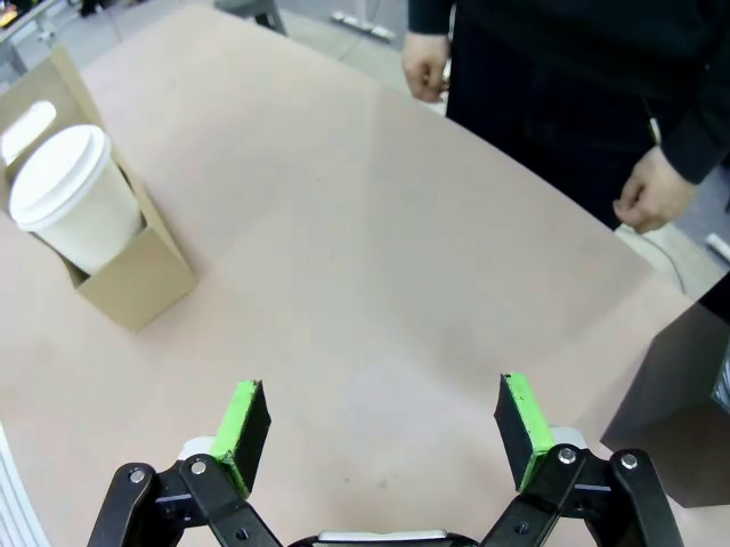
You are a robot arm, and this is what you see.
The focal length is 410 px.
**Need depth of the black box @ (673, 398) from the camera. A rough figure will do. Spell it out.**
seven inches

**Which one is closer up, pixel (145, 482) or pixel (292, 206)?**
pixel (145, 482)

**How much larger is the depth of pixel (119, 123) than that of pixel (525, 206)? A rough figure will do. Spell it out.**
five inches

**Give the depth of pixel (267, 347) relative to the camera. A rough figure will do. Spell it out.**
thirteen inches

